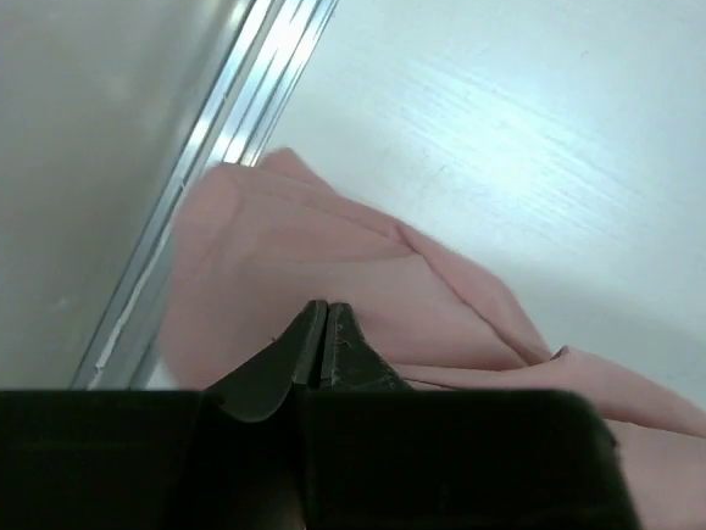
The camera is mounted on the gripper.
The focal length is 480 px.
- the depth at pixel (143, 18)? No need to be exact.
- approx. 30 cm
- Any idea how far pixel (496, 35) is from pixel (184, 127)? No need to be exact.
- approx. 21 cm
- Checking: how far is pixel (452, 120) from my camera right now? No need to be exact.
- approx. 30 cm
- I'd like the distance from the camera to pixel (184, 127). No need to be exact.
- approx. 32 cm
